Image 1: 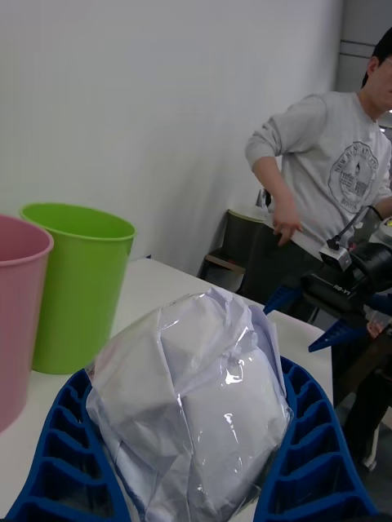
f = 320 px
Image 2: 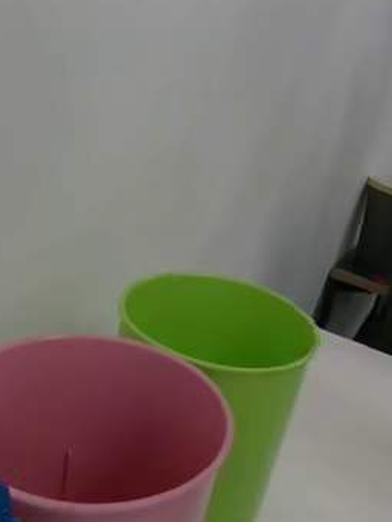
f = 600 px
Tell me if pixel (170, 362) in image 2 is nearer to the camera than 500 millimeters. yes
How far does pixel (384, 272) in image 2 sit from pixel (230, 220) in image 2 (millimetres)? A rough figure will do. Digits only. 996
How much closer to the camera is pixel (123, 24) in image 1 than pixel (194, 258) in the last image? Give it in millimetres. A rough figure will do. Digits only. 192
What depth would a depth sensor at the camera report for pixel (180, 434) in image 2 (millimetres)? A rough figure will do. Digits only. 409
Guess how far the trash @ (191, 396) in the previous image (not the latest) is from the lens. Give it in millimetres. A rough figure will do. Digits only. 88
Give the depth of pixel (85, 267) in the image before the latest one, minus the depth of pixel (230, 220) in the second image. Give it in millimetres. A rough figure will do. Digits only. -464
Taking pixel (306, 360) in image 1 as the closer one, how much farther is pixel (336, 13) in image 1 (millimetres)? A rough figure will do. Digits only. 1968
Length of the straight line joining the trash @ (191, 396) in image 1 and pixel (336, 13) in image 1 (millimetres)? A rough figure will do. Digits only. 3537
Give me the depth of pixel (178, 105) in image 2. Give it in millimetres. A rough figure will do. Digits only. 650
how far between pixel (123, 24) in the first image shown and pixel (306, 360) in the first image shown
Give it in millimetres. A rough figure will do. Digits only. 779
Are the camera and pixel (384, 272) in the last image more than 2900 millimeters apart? no
